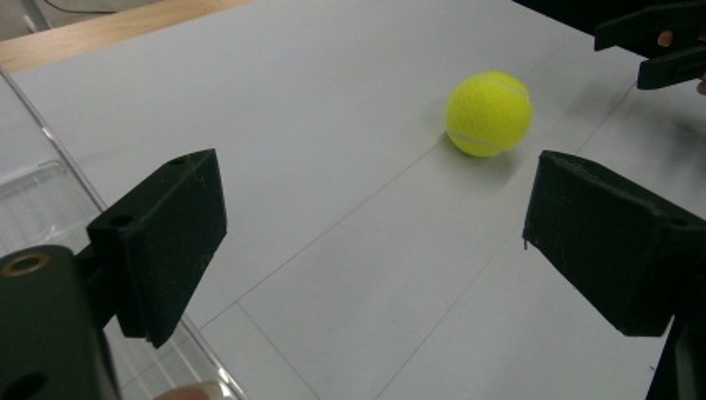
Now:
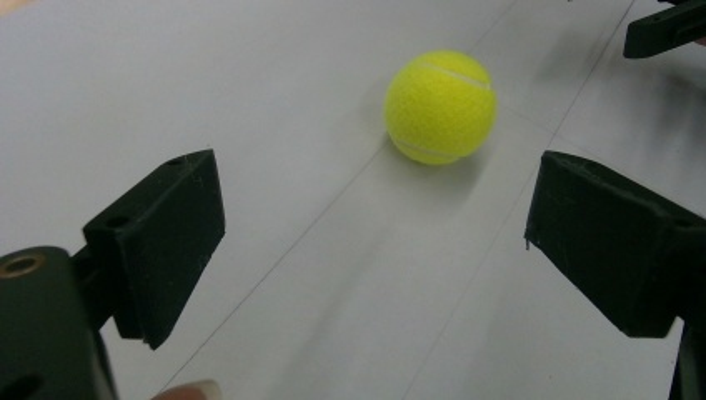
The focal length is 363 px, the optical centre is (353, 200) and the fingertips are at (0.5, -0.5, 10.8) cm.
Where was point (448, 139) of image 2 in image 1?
[495, 131]
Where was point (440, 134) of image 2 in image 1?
[489, 126]
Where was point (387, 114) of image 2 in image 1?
[448, 113]
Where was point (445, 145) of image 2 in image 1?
[492, 136]
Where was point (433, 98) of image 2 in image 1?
[486, 100]
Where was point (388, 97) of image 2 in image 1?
[450, 101]
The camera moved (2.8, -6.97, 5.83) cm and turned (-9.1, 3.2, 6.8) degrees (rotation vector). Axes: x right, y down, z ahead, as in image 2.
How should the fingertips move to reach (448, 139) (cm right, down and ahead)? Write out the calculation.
Match in image 1: (495, 131)
Lens distortion: small
Corrected for the turn = (495, 131) rotated by (9.1, -3.2, -6.8) degrees = (465, 55)
Shift in y = 55 - 139 = -84 px
Pixels from centre = 55 - 200 = -145 px
Depth = (focal length * move down - pixels from centre * move ahead) / shift = (363 * (-6.97) - (-145) * 5.83) / (-84) = (-2530.11 - (-845.35)) / (-84) = -1684.76 / (-84) = 20.1 cm
Right of the camera = (x - centre x) * depth / focal length = (448 - 353) * 20.1 / 363 = 5.3 cm
Down from the camera = (y - centre y) * depth / focal length = (139 - 200) * 20.1 / 363 = -3.4 cm
From the fingertips = (right, down, depth) - fingertips = (5.3, -3.4, 20.1) - (0.5, -0.5, 10.8) = (4.8, -2.9, 9.3) cm
If I closed now, would that point be between the fingertips? no
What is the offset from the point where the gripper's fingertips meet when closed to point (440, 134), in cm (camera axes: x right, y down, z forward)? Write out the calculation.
Match in image 1: (489, 126)
Lens distortion: small
Corrected for the turn = (489, 126) rotated by (9.1, -3.2, -6.8) degrees = (459, 50)
Shift in y = 50 - 134 = -84 px
Pixels from centre = 50 - 200 = -150 px
Depth = (focal length * move down - pixels from centre * move ahead) / shift = (363 * (-6.97) - (-150) * 5.83) / (-84) = (-2530.11 - (-874.5)) / (-84) = -1655.61 / (-84) = 19.7 cm
Right of the camera = (x - centre x) * depth / focal length = (440 - 353) * 19.7 / 363 = 4.7 cm
Down from the camera = (y - centre y) * depth / focal length = (134 - 200) * 19.7 / 363 = -3.6 cm
From the fingertips = (right, down, depth) - fingertips = (4.7, -3.6, 19.7) - (0.5, -0.5, 10.8) = (4.2, -3.1, 8.9) cm
If I closed now, would that point be between the fingertips? no
